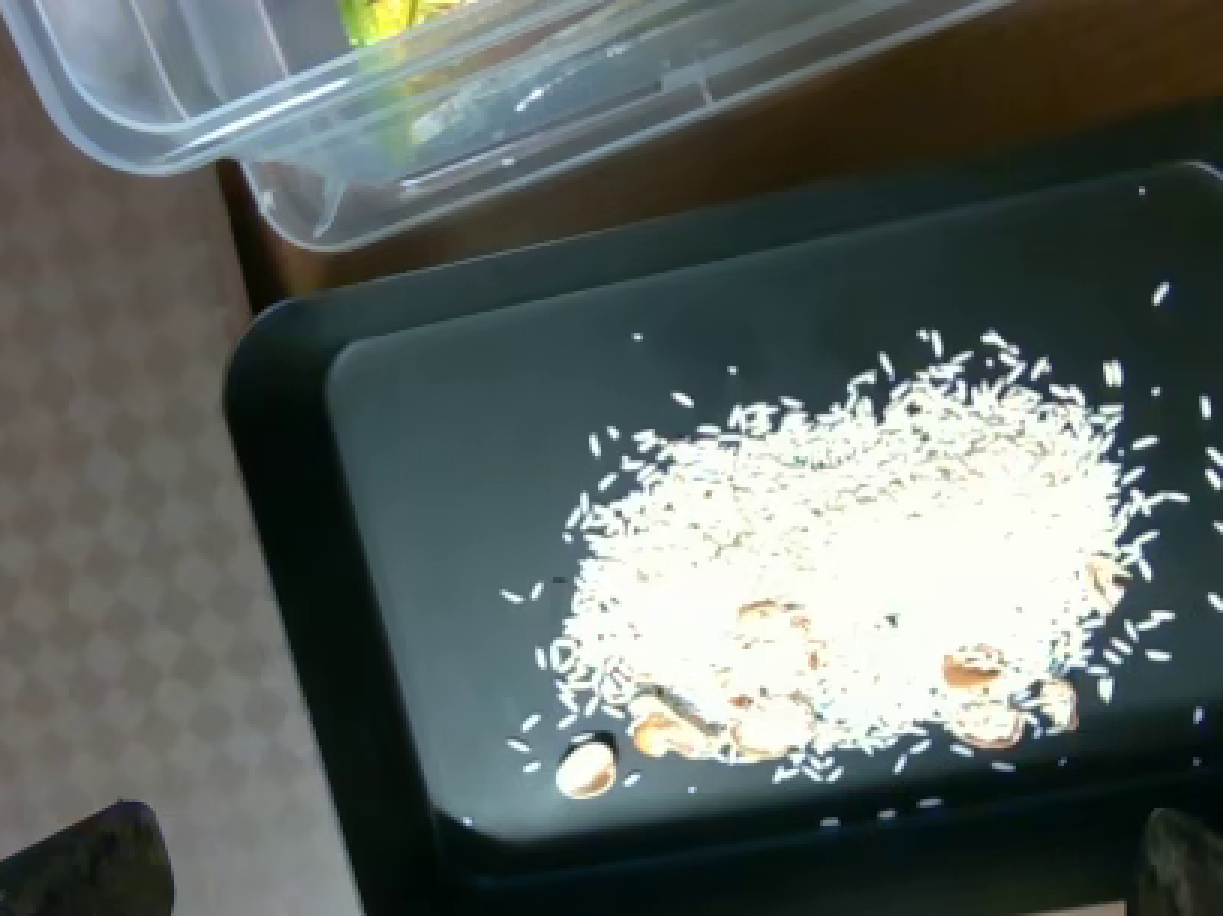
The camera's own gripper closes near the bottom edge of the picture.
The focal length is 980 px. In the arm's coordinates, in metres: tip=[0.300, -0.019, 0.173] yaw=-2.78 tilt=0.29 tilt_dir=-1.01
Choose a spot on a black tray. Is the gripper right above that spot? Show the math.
Black tray: pixel (422, 388)
Where the gripper would land: (679, 571)
Error right in the picture ≈ -0.071 m
Error up in the picture ≈ 0.050 m
Picture right, in the arm's axes = (cos(yaw), sin(yaw)) = (cos(-2.78), sin(-2.78)) = (-0.935, -0.354)
Picture up, in the arm's axes = (-sin(yaw), cos(yaw)) = (0.354, -0.935)
Move = error right · picture right + error up · picture up = -0.071 · (-0.935, -0.354) + 0.050 · (0.354, -0.935) = (0.084, -0.022) m
New position = tip + move = (0.300, -0.019) + (0.084, -0.022) = (0.384, -0.041) m
Distance to move = √(0.084² + (-0.022)²) = 0.087 m
Lined up (within 0.02 m)? 0.087 ≥ 0.02, so no
